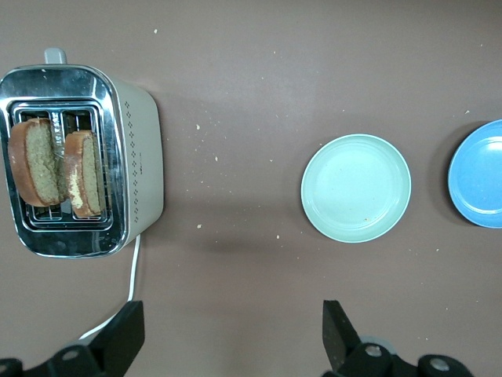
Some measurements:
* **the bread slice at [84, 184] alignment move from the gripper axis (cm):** left 18.3, up 5.5
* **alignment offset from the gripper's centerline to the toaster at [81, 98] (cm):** left 19.9, up 15.7
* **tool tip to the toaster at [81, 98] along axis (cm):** 21.6
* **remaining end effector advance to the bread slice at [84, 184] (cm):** 18.5
